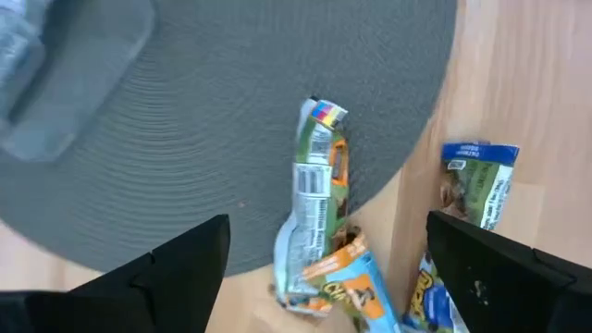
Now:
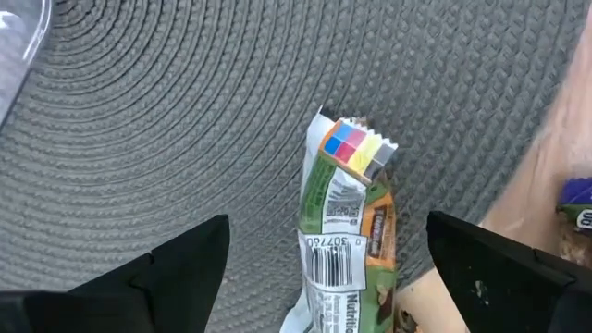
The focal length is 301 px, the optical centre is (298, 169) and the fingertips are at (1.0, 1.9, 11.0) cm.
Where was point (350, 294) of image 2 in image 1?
[321, 199]
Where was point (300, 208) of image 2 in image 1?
[295, 149]
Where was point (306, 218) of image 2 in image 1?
[299, 154]
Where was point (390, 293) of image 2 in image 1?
[345, 202]
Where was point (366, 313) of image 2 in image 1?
[330, 210]
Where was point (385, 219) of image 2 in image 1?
[342, 154]
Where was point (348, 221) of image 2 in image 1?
[321, 156]
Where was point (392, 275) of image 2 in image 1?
[346, 190]
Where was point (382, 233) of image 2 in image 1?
[340, 163]
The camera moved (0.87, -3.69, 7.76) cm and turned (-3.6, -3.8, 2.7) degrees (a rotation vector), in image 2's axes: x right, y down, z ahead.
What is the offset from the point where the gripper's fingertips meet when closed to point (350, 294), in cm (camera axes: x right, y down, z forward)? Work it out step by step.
Same point in image 1: (321, 199)
Lens distortion: small
Corrected for the turn = (321, 199) rotated by (3.6, 3.8, -2.7) degrees = (342, 179)
Disparity in y = 179 - 294 = -115 px
Pixels from centre = 179 - 169 = 10 px
Depth = (focal length × move down - pixels from centre × move ahead) / disparity = (301 × (-3.69) - 10 × 7.76) / (-115) = (-1110.69 - 77.6) / (-115) = -1188.29 / (-115) = 10.3 cm
Right of the camera = (x - centre x) × depth / focal length = (350 - 298) × 10.3 / 301 = 1.8 cm
Down from the camera = (y - centre y) × depth / focal length = (294 - 169) × 10.3 / 301 = 4.3 cm
From the fingertips = (right, down, depth) - fingertips = (1.8, 4.3, 10.3) - (1.0, 1.9, 11.0) = (0.8, 2.4, -0.7) cm
Would closing now pinch that exact spot? no
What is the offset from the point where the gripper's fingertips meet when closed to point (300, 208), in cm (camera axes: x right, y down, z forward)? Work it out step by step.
Same point in image 1: (295, 149)
Lens distortion: small
Corrected for the turn = (295, 149) rotated by (3.6, 3.8, -2.7) degrees = (314, 130)
Disparity in y = 130 - 208 = -78 px
Pixels from centre = 130 - 169 = -39 px
Depth = (focal length × move down - pixels from centre × move ahead) / disparity = (301 × (-3.69) - (-39) × 7.76) / (-78) = (-1110.69 - (-302.64)) / (-78) = -808.05 / (-78) = 10.4 cm
Right of the camera = (x - centre x) × depth / focal length = (300 - 298) × 10.4 / 301 = 0.1 cm
Down from the camera = (y - centre y) × depth / focal length = (208 - 169) × 10.4 / 301 = 1.3 cm
From the fingertips = (right, down, depth) - fingertips = (0.1, 1.3, 10.4) - (1.0, 1.9, 11.0) = (-0.9, -0.6, -0.6) cm
Would closing now pinch that exact spot? yes
